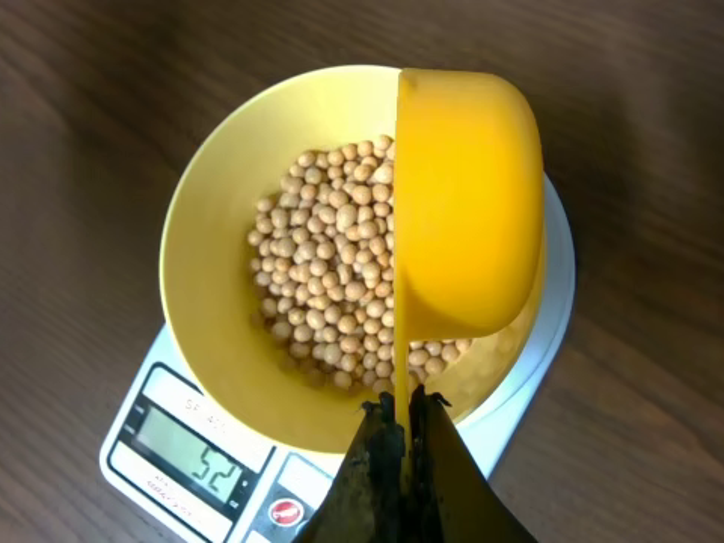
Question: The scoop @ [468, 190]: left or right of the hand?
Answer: right

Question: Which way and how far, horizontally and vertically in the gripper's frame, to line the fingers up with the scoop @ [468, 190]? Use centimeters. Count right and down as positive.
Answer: (1.4, -4.6)

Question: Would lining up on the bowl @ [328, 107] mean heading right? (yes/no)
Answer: No.

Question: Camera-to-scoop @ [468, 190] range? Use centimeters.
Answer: 9.2

